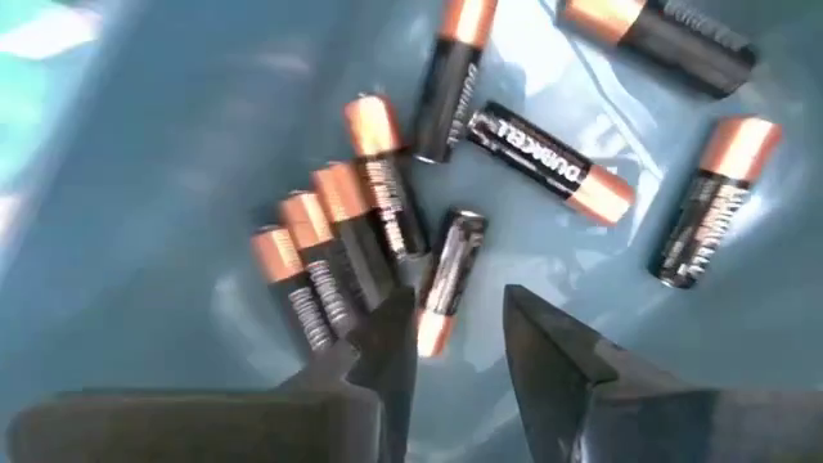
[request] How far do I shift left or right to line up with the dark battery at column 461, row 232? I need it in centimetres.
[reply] right: 0.3 cm
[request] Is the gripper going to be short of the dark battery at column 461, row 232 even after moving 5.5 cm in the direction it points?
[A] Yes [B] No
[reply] [B] No
